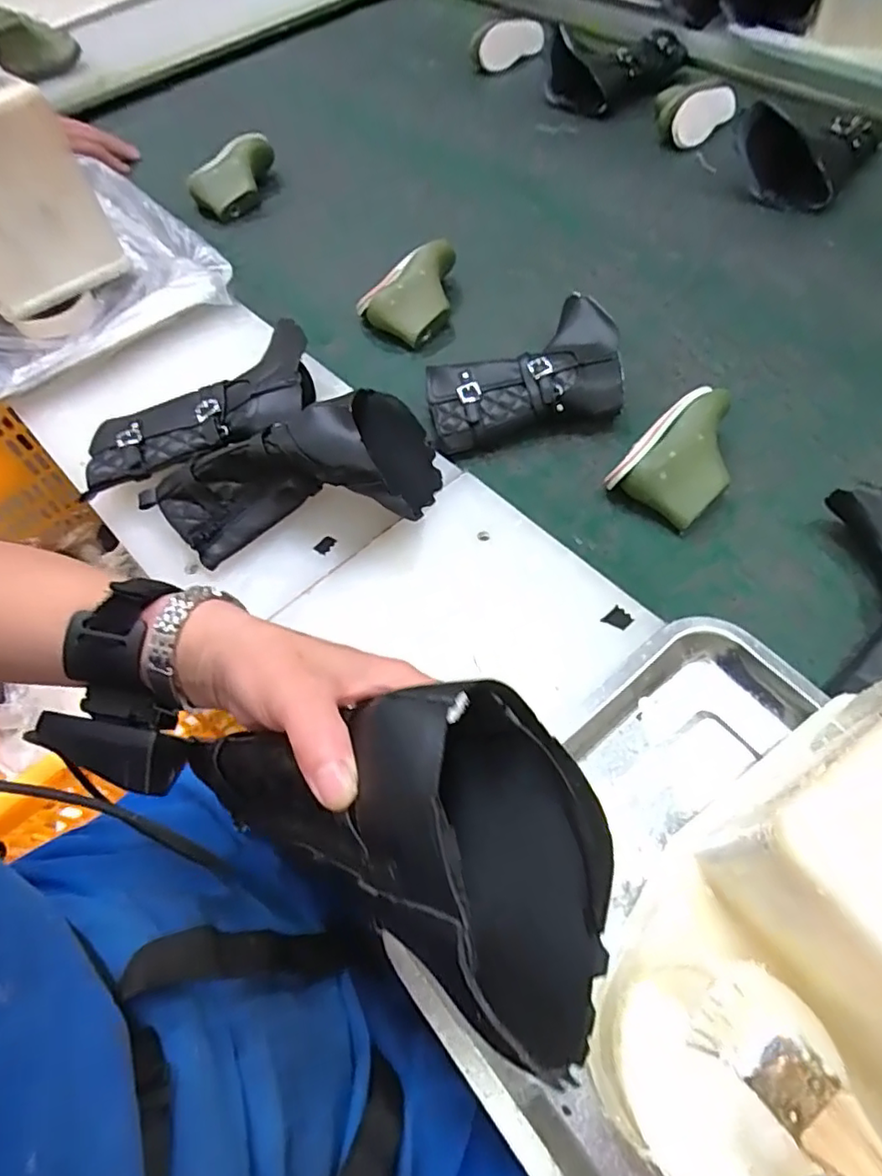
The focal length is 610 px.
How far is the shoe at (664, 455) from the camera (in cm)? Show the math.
Edge pixels: (727, 391), (628, 497)
Physical span across the view ≈ 12.6 cm
Apparent span = sqrt((727 - 628)^2 + (497 - 391)^2) = 145 px
Depth = focal length * physical span / apparent span = 610 * 12.6 / 145 = 53.0 cm
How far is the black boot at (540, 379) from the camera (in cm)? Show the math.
Edge pixels: (426, 399), (619, 349)
Physical span across the view ≈ 19.2 cm
Apparent span = sqrt((619 - 426)^2 + (399 - 349)^2) = 199 px
Depth = focal length * physical span / apparent span = 610 * 19.2 / 199 = 58.9 cm
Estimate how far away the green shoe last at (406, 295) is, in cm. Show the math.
Edge pixels: (369, 327), (453, 248)
Physical span across the view ≈ 12.5 cm
Apparent span = sqrt((453 - 369)^2 + (327 - 248)^2) = 115 px
Depth = focal length * physical span / apparent span = 610 * 12.5 / 115 = 66.3 cm
